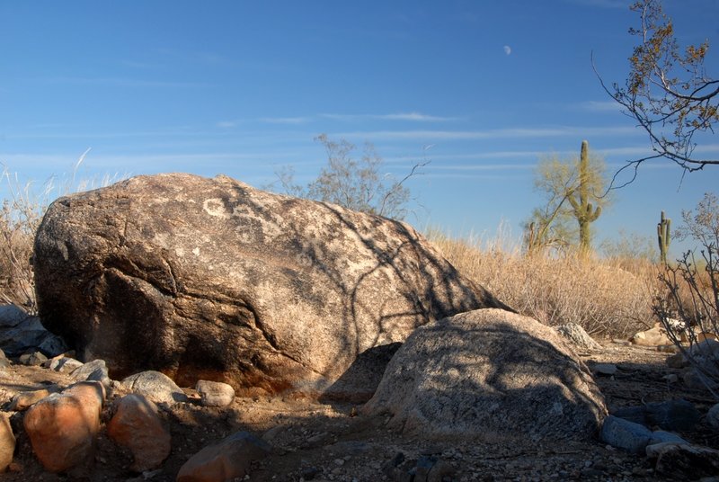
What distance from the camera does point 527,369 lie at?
3859 mm

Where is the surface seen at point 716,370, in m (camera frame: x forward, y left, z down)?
(4.84, -2.56, 0.93)

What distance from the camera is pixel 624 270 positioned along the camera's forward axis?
1282cm

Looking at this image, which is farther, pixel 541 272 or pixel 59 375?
pixel 541 272

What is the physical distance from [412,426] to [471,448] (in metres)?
0.43

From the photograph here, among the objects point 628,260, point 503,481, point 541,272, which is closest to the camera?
point 503,481

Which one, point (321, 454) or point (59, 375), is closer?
point (321, 454)

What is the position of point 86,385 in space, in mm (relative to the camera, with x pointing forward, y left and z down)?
(3863, 1558, 824)

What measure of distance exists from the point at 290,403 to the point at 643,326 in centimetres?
611

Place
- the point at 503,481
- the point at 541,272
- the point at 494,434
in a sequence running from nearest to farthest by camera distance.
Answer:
the point at 503,481 → the point at 494,434 → the point at 541,272

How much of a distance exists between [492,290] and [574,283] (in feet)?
3.93

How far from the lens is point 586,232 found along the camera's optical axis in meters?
18.0

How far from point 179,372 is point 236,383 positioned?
43cm

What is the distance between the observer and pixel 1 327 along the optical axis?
6.18 m

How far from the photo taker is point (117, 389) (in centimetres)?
423

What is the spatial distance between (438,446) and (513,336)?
0.94m

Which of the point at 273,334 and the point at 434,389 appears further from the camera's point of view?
the point at 273,334

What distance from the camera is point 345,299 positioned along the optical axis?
15.6 feet

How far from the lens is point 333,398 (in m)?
4.59

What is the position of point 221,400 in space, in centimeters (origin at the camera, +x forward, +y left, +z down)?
(430, 88, 102)

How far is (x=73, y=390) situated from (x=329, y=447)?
1466 millimetres

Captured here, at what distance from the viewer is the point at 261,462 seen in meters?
3.48

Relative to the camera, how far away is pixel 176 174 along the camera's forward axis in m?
5.09
